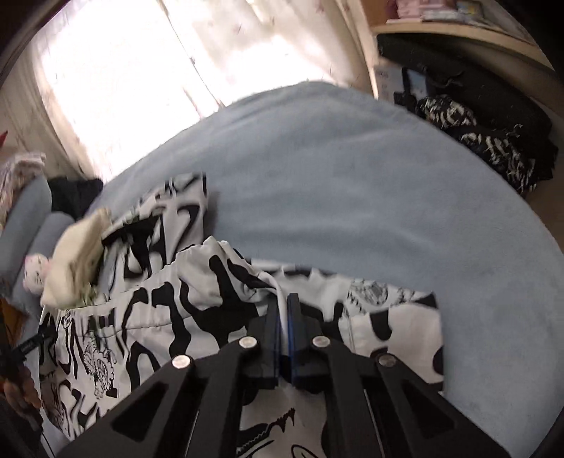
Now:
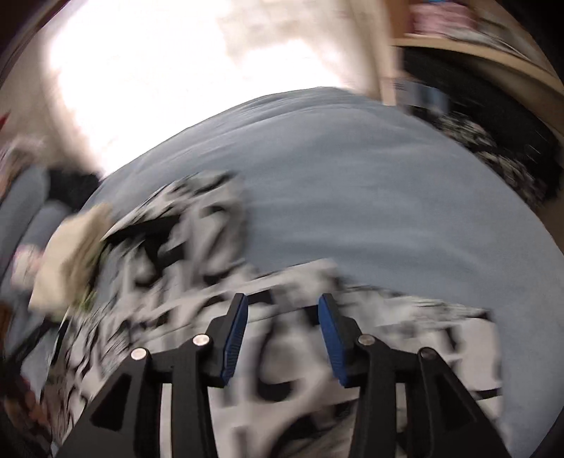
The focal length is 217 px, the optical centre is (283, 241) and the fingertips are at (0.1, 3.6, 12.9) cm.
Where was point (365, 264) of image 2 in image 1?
[308, 248]
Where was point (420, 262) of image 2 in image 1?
[364, 244]
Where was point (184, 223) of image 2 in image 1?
[163, 221]
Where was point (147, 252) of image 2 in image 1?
[132, 249]
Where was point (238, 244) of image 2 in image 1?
[199, 237]
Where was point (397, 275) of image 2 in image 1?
[338, 257]
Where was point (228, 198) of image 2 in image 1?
[197, 196]
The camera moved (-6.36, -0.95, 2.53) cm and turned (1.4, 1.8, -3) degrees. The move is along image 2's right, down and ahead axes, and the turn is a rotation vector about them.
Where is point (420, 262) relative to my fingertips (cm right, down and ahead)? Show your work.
Match in image 1: (364, 244)
Lens distortion: too large to triangulate
Depth ≈ 19.2 cm
Right of the camera ≈ 14.2 cm
Down from the camera ≈ 2.2 cm
Offset = (right, down, depth) - fingertips = (14.2, 2.2, 19.2) - (0.1, 3.6, 12.9) = (14.1, -1.4, 6.3) cm
If I closed now, would that point be between the fingertips? no
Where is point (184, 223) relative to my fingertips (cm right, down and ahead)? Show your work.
Match in image 1: (163, 221)
Lens distortion: too large to triangulate
Depth ≈ 28.3 cm
Right of the camera ≈ -13.9 cm
Down from the camera ≈ -2.6 cm
Offset = (right, down, depth) - fingertips = (-13.9, -2.6, 28.3) - (0.1, 3.6, 12.9) = (-14.0, -6.2, 15.4) cm
If I closed now, would that point be between the fingertips? no
